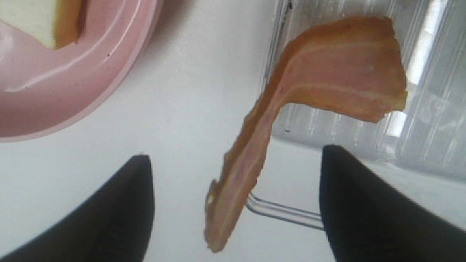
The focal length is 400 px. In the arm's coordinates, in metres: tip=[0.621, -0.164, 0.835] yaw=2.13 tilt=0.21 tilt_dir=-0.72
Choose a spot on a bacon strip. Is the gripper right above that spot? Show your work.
Bacon strip: pixel (341, 68)
Going straight down, the gripper lands at: (229, 179)
Gap right in the picture ≈ 0.037 m
Gap up in the picture ≈ 0.010 m
Picture right, in the arm's axes = (cos(yaw), sin(yaw)) = (cos(2.13), sin(2.13)) = (-0.531, 0.848)
Picture up, in the arm's axes = (-sin(yaw), cos(yaw)) = (-0.848, -0.531)
Move = gap right × picture right + gap up × picture up = 0.037 × (-0.531, 0.848) + 0.010 × (-0.848, -0.531) = (-0.028, 0.026) m
Goal = tip + move = (0.621, -0.164) + (-0.028, 0.026) = (0.593, -0.138) m
Distance to move = √((-0.028)² + 0.026²) = 0.038 m
Lined up (within 0.02 m)? 0.038 ≥ 0.02, so no
